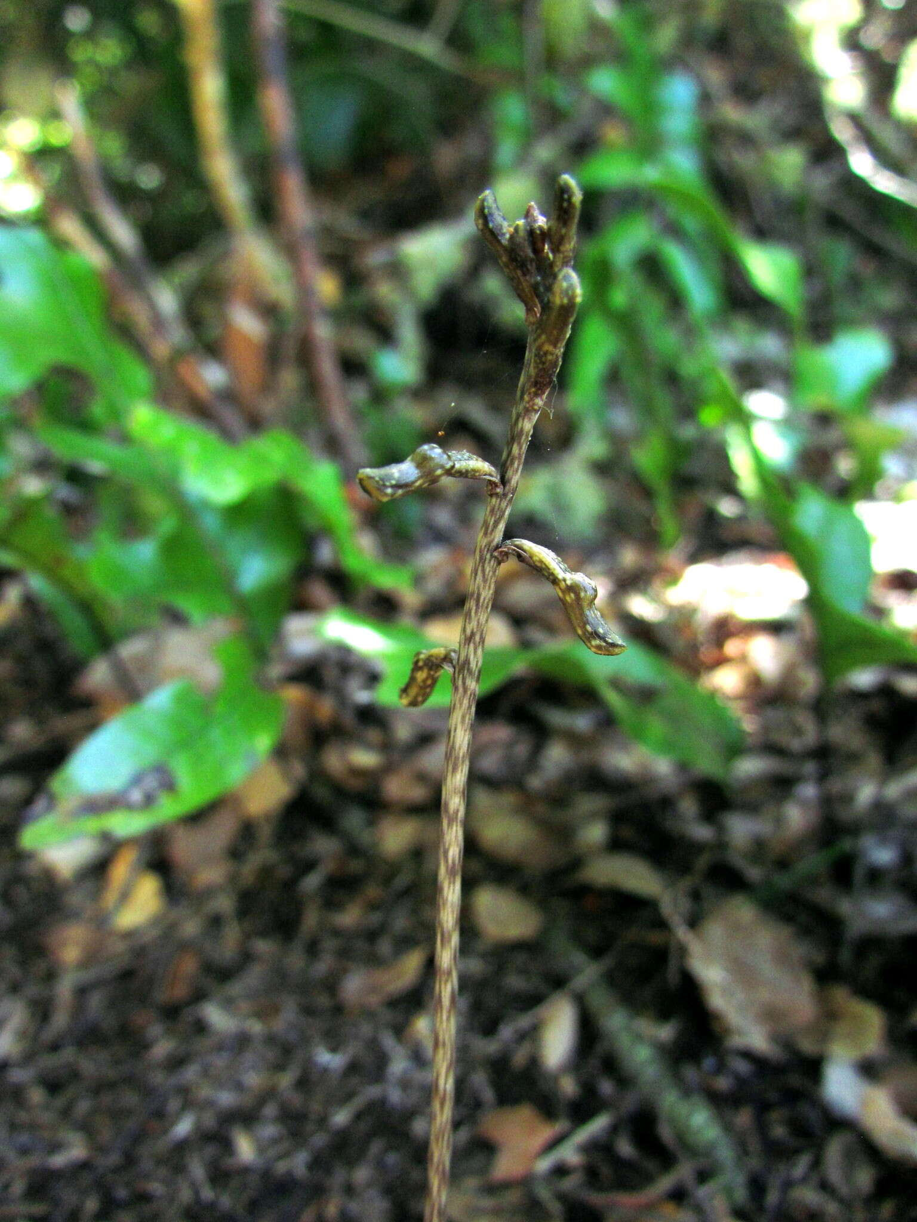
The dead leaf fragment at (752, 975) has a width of 3.1 centimeters.
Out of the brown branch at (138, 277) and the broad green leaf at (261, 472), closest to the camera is the broad green leaf.
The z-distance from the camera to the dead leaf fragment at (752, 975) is 35.0 centimeters.
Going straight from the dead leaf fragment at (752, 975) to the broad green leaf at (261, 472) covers 21.1 centimeters.
